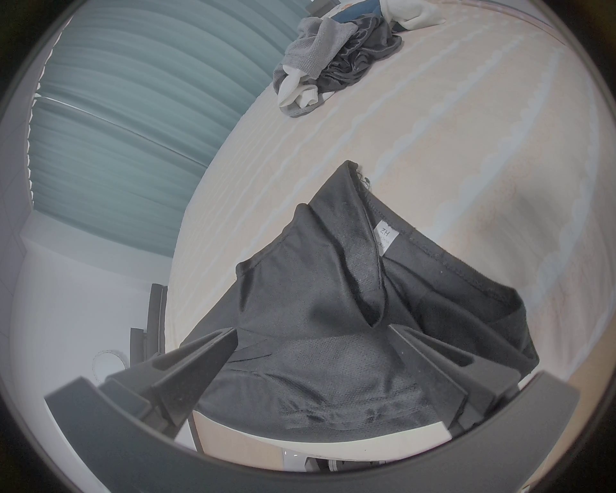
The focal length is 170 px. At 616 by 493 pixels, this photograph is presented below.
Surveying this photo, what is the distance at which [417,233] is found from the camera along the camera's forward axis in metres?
0.106

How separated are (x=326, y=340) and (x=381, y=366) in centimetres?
4.5

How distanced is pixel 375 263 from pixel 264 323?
0.422 ft

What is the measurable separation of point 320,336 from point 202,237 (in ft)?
1.717

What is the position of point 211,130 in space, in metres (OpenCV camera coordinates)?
(-0.838, -1.015, 1.139)

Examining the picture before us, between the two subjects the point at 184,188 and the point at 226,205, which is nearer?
the point at 226,205

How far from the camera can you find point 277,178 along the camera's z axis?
0.257 metres

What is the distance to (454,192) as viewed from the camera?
0.093 metres

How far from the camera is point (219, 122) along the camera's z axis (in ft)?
3.649

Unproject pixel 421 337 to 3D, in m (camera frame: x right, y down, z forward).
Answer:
(0.055, 0.043, 0.065)

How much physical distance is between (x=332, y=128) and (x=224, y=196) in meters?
0.375

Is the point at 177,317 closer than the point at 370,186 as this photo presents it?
No

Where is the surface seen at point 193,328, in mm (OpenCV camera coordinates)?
(-308, 220, 367)

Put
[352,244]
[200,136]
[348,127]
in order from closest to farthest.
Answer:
[352,244] → [348,127] → [200,136]

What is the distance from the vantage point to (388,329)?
0.289ft

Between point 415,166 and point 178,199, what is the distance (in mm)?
2133

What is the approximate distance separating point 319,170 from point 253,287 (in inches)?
6.43

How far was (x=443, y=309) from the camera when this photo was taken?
7.6 cm

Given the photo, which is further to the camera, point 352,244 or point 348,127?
point 348,127

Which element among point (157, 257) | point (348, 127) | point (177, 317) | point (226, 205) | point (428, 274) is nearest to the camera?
point (428, 274)

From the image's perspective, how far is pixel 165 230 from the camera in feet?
5.738

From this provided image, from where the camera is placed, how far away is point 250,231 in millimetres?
264

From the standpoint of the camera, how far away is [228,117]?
1.110 meters
